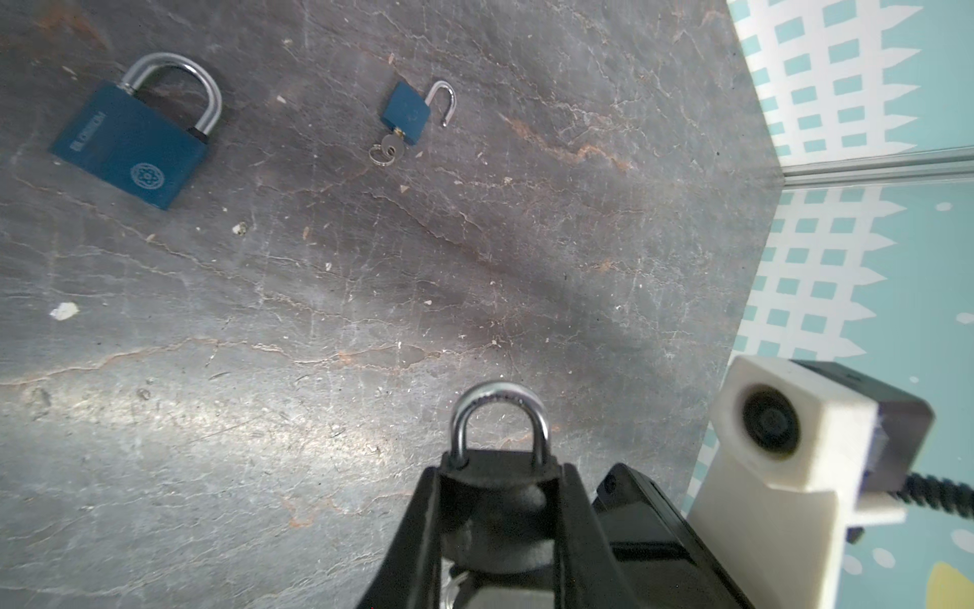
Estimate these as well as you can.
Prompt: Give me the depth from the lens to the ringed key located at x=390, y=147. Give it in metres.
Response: around 0.215 metres

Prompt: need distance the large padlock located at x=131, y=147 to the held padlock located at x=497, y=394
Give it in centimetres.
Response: around 18.4 centimetres

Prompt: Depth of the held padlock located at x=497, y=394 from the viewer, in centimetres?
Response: around 8.5 centimetres

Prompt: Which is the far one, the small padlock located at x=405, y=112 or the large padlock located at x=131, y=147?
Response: the small padlock

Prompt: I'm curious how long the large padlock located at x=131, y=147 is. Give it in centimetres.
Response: around 6.2 centimetres

